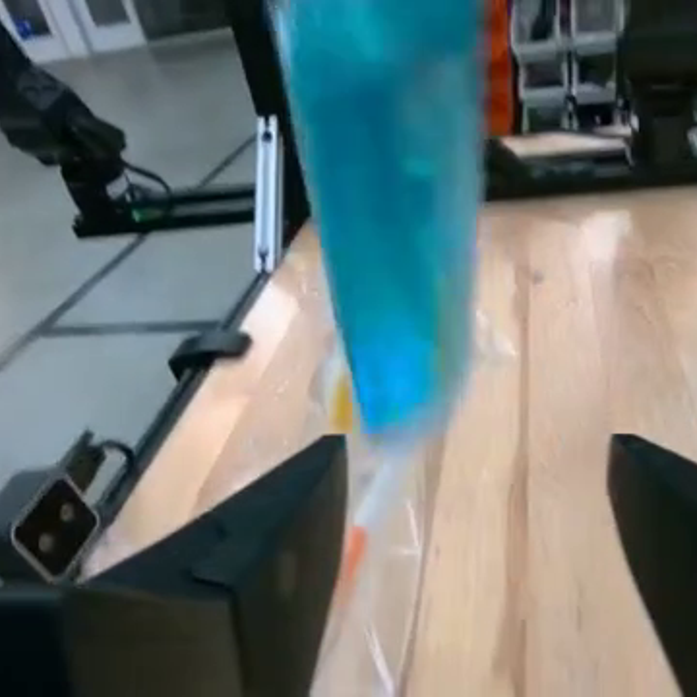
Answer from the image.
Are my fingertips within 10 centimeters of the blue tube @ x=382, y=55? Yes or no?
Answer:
Yes
